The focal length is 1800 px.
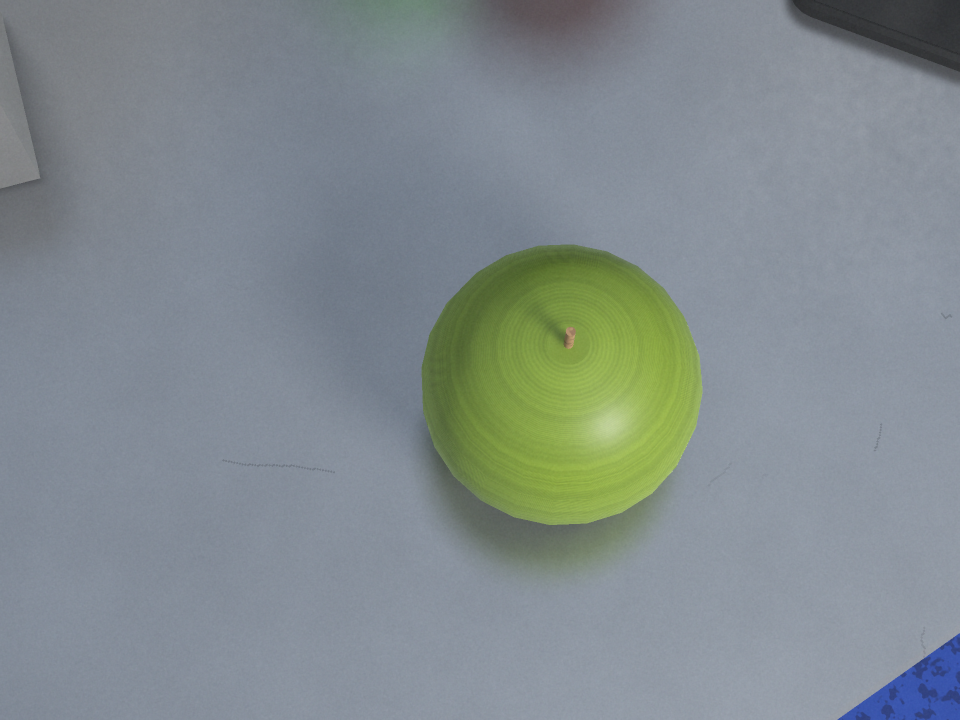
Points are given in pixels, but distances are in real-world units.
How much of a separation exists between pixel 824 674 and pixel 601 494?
92 millimetres

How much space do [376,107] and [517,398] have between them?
13.9 cm

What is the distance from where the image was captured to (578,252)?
48.5cm

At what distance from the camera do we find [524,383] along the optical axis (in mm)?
462

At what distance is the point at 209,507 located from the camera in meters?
0.522

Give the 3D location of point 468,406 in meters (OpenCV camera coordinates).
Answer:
(-0.003, 0.012, 0.470)

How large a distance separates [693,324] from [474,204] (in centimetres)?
7.6

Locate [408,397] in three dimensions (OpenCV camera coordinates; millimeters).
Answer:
(-21, 11, 533)

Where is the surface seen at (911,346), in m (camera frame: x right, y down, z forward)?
(0.129, -0.004, 0.540)

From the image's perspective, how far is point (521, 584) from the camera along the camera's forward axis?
0.516 metres

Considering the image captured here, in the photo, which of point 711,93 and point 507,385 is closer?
point 507,385

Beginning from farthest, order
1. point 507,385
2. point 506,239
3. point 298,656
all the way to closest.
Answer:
point 506,239
point 298,656
point 507,385

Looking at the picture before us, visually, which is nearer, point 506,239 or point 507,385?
point 507,385

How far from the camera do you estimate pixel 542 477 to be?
0.468m

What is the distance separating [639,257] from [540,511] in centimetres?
10.4

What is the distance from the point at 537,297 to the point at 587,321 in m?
0.015

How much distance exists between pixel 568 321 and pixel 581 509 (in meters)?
0.051

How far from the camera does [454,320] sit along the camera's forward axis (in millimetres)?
479

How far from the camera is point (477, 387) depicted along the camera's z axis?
1.534 feet

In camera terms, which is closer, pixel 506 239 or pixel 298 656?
pixel 298 656

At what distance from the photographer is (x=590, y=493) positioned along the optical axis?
472mm

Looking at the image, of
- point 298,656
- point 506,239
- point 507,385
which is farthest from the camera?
point 506,239

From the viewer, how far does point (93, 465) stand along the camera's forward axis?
526 millimetres
